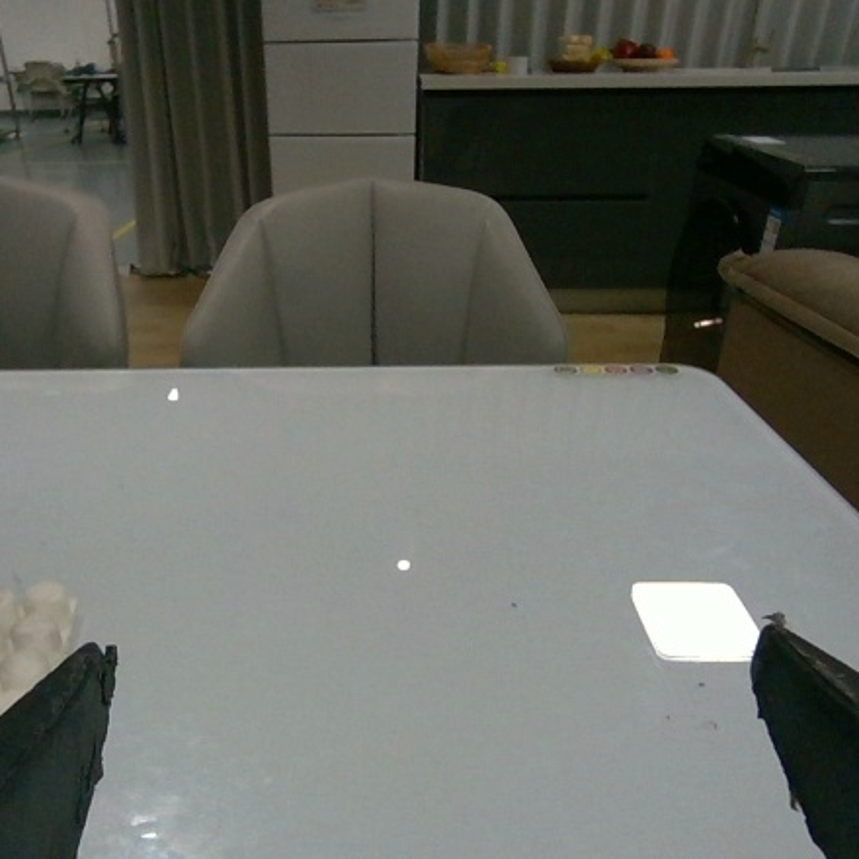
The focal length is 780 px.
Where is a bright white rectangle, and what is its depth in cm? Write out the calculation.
Pixel: (694, 619)
Opposite edges: (643, 621), (754, 621)
Span in the image = 754 − 643 = 111 px
Physical span ≈ 7.4 cm
Distance = focal length × physical span ÷ span in the image = 780 × 7.4 ÷ 111 = 52.0 cm
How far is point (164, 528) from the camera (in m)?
0.609
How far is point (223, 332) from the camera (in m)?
0.925
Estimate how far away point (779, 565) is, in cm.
56.0
